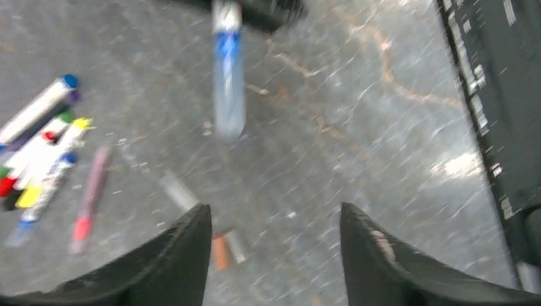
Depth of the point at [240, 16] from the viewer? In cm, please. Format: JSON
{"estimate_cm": 16.0}
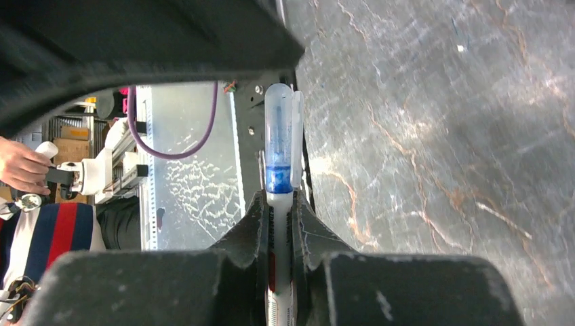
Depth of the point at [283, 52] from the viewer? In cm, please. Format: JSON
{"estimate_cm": 11.6}
